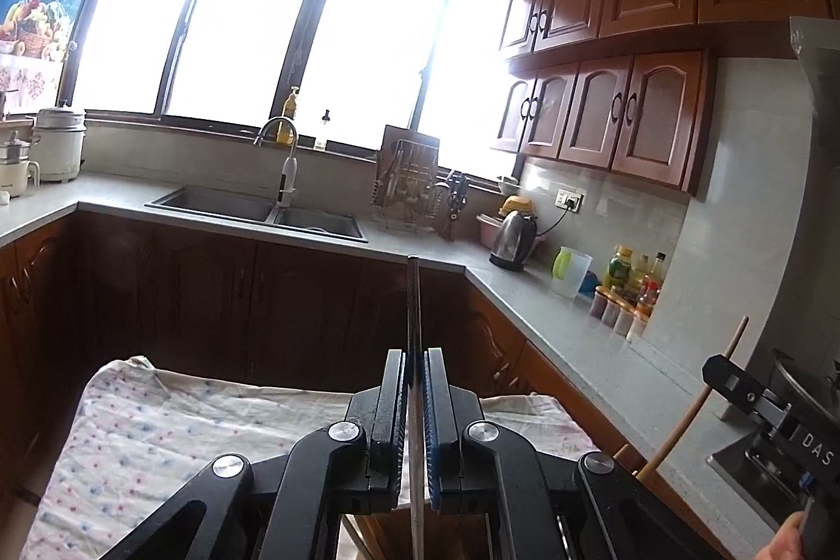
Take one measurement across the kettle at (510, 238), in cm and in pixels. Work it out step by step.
True size ≈ 14.9 cm
Edge pixels: (497, 233), (532, 247)
Apparent size = √((532 − 497)² + (247 − 233)²) = 38 px
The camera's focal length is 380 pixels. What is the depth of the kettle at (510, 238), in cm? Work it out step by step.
Distance from the camera = focal length × true size ÷ apparent size = 380 × 14.9 ÷ 38 = 149.0 cm
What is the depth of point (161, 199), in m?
1.169
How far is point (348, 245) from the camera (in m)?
1.212
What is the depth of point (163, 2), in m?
1.288
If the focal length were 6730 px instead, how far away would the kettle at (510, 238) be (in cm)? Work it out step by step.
Distance from the camera = focal length × true size ÷ apparent size = 6730 × 14.9 ÷ 38 = 2638.9 cm
